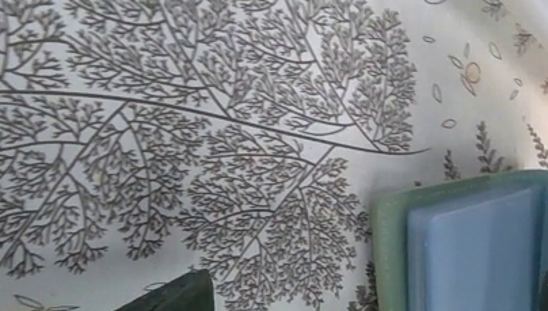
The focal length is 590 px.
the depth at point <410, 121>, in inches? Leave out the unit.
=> 7.6
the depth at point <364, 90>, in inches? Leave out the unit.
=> 7.3
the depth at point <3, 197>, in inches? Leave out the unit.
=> 5.6
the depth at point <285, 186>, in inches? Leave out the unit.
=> 6.8
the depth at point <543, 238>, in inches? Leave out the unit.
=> 7.9
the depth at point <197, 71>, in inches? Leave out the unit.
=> 6.3
